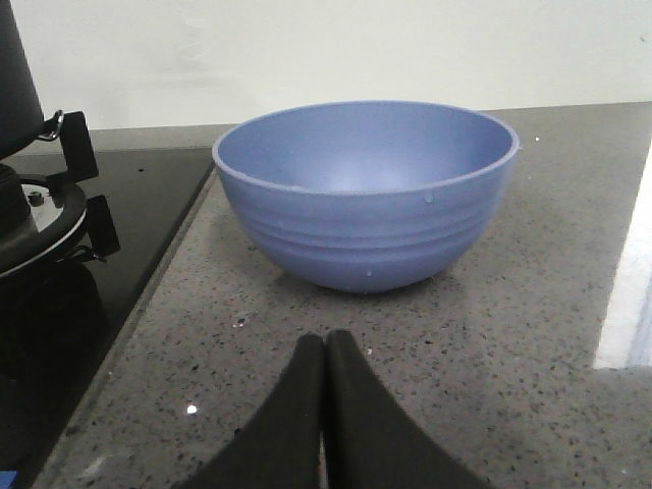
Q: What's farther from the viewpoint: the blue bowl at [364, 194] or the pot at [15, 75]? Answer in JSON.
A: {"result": "pot"}
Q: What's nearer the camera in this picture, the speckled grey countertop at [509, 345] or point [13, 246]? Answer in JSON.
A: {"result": "speckled grey countertop at [509, 345]"}
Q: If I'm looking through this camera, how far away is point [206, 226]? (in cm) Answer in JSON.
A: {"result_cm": 33.9}
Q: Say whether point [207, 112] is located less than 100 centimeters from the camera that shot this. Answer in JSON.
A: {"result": true}
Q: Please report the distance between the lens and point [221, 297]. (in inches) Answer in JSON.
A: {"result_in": 10.3}
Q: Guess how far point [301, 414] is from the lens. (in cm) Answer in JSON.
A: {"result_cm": 7.9}
